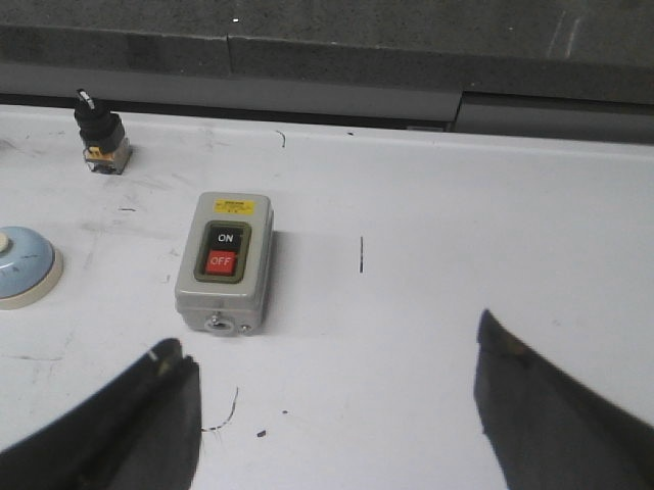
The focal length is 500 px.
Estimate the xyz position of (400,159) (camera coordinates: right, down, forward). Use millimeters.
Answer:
(75, -72, 495)

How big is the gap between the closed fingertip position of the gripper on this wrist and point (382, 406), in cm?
24.1

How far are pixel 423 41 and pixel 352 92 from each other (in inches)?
3.27

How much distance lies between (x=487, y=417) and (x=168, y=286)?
325 mm

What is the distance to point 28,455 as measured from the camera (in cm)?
7.0

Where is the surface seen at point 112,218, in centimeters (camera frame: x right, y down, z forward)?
(-18.1, -1.2, 43.5)

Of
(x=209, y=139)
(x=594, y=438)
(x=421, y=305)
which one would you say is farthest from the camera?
(x=209, y=139)

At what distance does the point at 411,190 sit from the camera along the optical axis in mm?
469

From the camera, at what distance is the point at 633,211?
0.462 m

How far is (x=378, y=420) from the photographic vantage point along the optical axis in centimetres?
33.3

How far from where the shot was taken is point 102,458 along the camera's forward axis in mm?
74

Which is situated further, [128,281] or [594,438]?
[128,281]

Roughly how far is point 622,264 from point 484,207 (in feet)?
0.392

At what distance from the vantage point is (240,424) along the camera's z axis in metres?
0.329

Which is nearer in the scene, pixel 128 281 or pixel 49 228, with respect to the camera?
pixel 128 281

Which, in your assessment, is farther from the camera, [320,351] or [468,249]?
[468,249]

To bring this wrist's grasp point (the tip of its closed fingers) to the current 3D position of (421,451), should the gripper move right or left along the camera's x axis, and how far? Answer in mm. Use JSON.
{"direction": "right", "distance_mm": 59}

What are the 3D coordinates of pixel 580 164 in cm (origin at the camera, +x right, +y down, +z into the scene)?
(25.3, -6.7, 50.0)

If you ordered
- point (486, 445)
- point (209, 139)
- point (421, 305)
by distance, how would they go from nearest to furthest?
point (486, 445), point (421, 305), point (209, 139)

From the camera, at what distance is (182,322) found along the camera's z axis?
373 mm

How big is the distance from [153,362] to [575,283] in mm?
391

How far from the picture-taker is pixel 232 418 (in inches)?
13.03

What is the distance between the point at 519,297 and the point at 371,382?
0.463 feet

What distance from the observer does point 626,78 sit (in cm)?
45.2

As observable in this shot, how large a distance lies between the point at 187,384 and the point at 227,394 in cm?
24.6

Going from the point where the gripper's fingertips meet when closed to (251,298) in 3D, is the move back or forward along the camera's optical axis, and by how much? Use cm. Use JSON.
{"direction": "forward", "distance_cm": 21.8}

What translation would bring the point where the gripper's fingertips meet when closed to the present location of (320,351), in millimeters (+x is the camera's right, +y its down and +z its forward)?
(-6, 54, 246)
